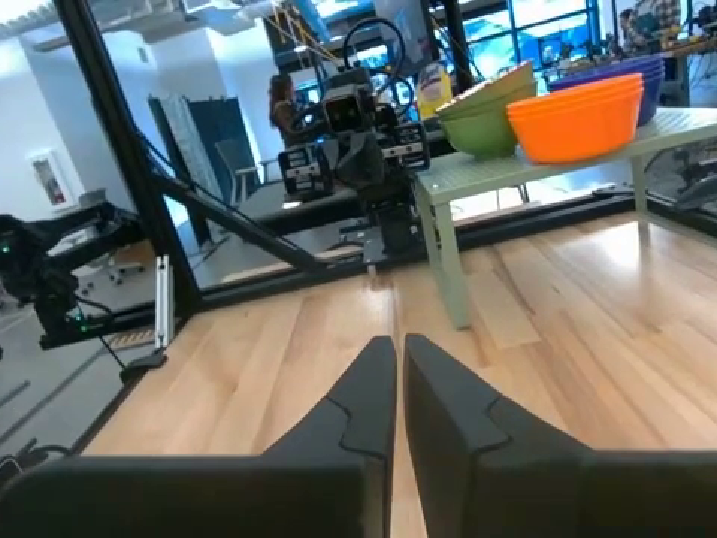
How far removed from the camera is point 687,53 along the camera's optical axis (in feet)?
12.018

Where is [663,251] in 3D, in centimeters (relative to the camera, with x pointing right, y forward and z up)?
(35.5, 56.4, 2.0)

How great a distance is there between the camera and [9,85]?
389.0 cm

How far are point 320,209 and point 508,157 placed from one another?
24.15 inches

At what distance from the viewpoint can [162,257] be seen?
0.756 m

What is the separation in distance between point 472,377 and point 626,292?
1.613 feet

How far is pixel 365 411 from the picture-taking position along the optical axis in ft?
0.228

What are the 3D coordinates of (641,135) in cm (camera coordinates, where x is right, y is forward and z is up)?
(28.1, 48.3, 13.3)

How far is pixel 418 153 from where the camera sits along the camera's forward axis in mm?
582

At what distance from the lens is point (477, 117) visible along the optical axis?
54.4 centimetres

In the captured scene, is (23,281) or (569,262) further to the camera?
(23,281)

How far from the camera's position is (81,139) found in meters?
4.153

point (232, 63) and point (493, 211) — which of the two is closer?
point (493, 211)

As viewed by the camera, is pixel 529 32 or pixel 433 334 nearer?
pixel 433 334

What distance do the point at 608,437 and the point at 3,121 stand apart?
4.888 meters

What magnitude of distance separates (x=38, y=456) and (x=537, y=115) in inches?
21.98

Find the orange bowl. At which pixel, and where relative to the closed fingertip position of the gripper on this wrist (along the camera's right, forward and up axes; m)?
(575, 115), offset (0.186, 0.329, 0.157)

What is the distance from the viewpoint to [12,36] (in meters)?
3.830
